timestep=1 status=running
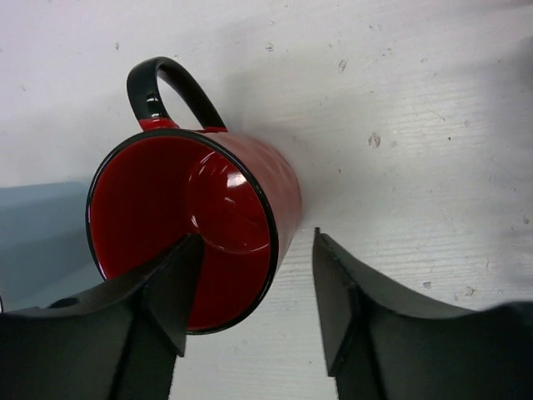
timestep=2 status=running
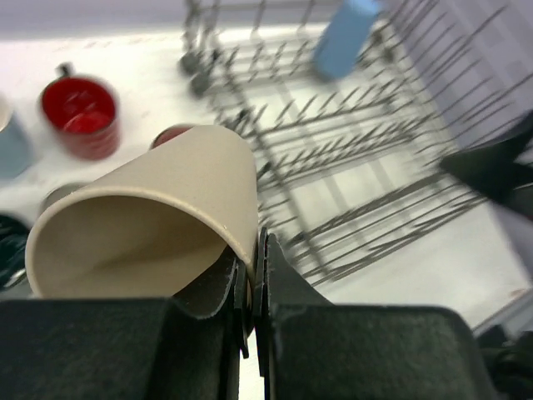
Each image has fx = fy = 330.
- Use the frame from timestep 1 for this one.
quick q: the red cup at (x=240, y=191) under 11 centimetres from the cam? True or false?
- false
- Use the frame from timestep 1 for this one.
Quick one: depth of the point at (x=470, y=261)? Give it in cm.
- 18.5 centimetres
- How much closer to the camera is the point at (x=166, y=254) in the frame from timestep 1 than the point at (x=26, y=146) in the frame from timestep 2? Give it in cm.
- 29.1 centimetres
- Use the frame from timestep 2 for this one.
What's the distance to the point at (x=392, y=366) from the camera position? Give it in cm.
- 3.2 centimetres
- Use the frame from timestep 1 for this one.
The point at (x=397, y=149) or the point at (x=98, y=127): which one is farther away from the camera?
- the point at (x=98, y=127)
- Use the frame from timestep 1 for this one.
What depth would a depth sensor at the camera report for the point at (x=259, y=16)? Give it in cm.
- 18.8 centimetres
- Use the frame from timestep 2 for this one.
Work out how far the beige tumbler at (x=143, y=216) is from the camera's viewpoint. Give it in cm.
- 16.1 centimetres
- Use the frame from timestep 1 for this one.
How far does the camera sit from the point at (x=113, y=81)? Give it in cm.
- 22.1 centimetres
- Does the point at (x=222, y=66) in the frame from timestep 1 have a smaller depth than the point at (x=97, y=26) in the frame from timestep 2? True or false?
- true
